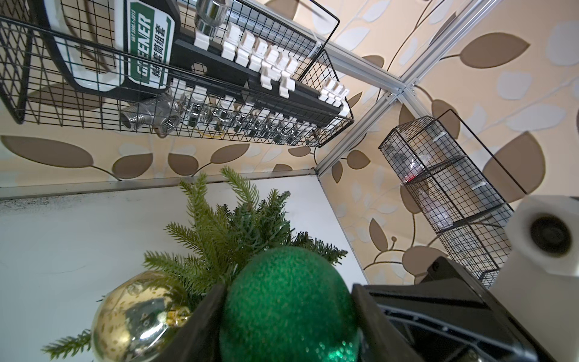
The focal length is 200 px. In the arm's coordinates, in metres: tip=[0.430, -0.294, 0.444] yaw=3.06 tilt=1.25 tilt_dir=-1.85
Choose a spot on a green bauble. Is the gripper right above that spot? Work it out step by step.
Green bauble: pixel (288, 300)
Where the gripper would land: (289, 295)
Offset right in the picture: about -0.013 m
Offset up in the picture: about -0.009 m
Picture right, in the arm's axes = (cos(yaw), sin(yaw)) = (cos(3.06), sin(3.06)) = (-0.997, 0.082)
Picture up, in the arm's axes = (-sin(yaw), cos(yaw)) = (-0.082, -0.997)
Move = offset right * picture right + offset up * picture up = -0.013 * (-0.997, 0.082) + (-0.009) * (-0.082, -0.997) = (0.014, 0.008) m
New position = tip + move = (0.430, -0.294) + (0.014, 0.008) = (0.444, -0.286) m
Length of the move = sqrt(0.014^2 + 0.008^2) = 0.016 m
Lined up (within 0.02 m)? 0.016 < 0.02, so yes
